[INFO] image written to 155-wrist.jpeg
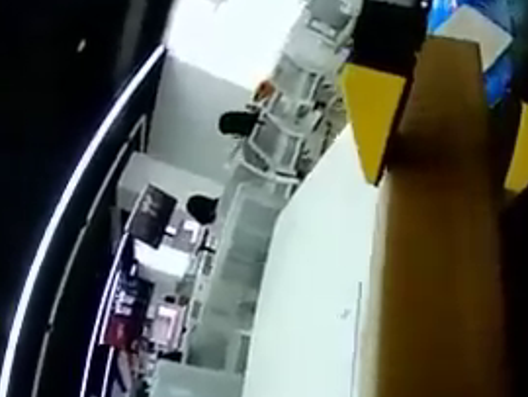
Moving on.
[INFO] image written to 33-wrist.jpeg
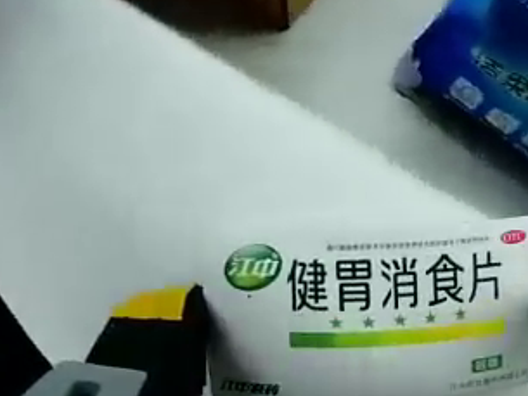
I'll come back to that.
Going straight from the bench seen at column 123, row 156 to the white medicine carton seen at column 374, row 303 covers 0.13 m.
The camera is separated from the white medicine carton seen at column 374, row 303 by 0.10 m.
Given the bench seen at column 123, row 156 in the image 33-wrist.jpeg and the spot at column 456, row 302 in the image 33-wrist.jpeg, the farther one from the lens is the bench seen at column 123, row 156 in the image 33-wrist.jpeg.
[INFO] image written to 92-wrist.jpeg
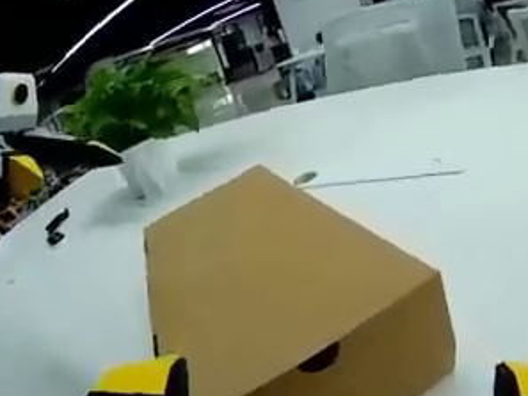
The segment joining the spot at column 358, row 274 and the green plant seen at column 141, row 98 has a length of 0.72 m.
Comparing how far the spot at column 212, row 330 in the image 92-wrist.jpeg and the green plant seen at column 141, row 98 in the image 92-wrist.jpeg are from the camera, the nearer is the spot at column 212, row 330 in the image 92-wrist.jpeg.
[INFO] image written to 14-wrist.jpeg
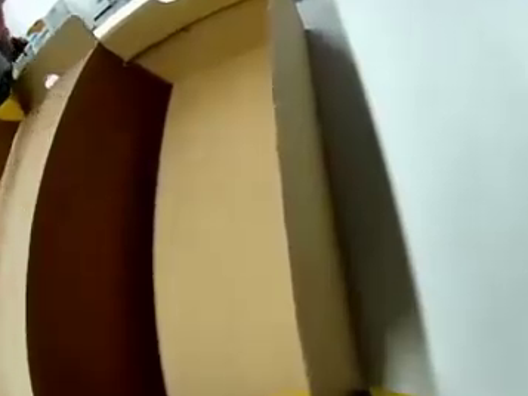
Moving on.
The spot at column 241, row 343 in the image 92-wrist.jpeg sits 0.18 m from the camera.
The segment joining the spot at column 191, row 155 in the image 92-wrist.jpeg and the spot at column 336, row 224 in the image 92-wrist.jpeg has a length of 0.86 m.
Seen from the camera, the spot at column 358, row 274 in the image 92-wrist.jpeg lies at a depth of 0.19 m.
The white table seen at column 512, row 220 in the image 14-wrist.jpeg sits 0.12 m from the camera.
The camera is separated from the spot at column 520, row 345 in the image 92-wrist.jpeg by 0.19 m.
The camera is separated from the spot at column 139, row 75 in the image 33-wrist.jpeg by 0.17 m.
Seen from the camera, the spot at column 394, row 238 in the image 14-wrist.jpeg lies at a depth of 0.15 m.
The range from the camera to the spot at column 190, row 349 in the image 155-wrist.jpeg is 2.37 m.
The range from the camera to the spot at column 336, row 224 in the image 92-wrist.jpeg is 0.25 m.
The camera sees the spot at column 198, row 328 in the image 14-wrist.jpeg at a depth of 0.17 m.
